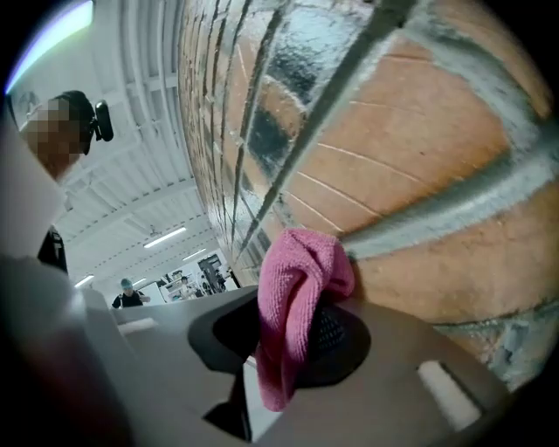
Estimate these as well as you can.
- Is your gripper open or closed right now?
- Closed, on a cloth
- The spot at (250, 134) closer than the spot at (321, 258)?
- no
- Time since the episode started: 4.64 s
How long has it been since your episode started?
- 4.64 s
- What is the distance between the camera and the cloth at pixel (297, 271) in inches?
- Depth: 2.9 inches.
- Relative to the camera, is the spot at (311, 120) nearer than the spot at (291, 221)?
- yes
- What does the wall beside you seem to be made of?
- The wall seems to be made of bricks with mortar between them.
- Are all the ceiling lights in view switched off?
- No, some are lit
